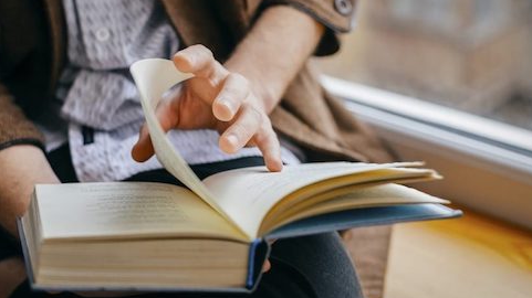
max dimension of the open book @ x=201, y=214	26.0 cm
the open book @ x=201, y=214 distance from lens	78.9 cm
